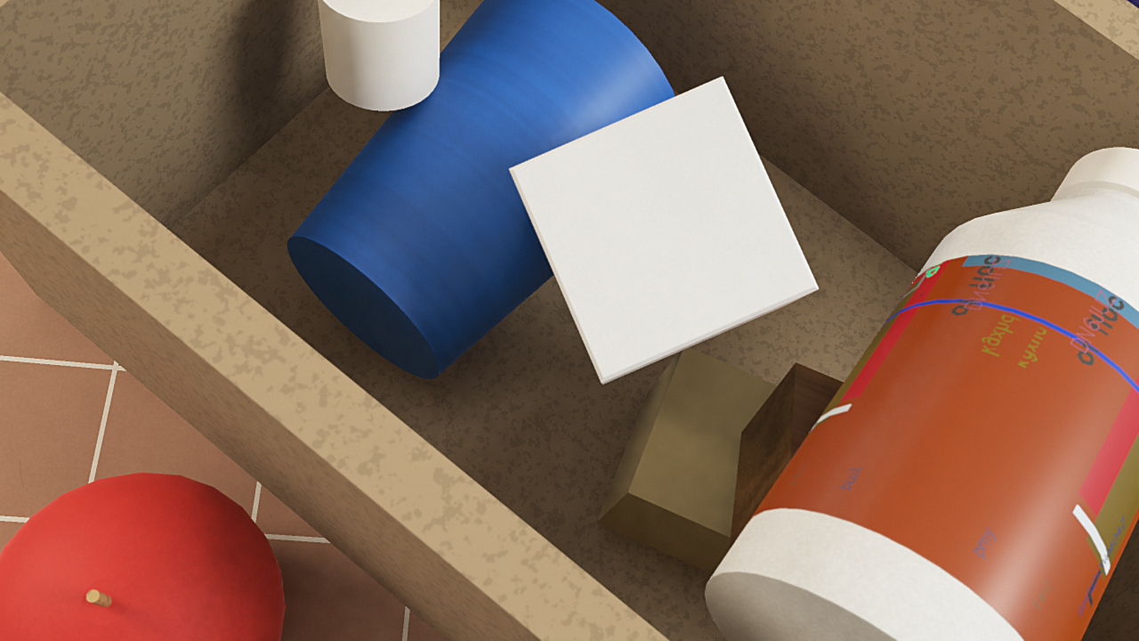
- Check which of the cup at [449, 187] and the cube at [663, 230] is farther from the camera.
- the cup
- Next: the point at [655, 1] or the point at [811, 417], which is closer to the camera?
- the point at [811, 417]
- How far off is the cap at [381, 51] from whoever took this picture?
- approximately 24.9 centimetres
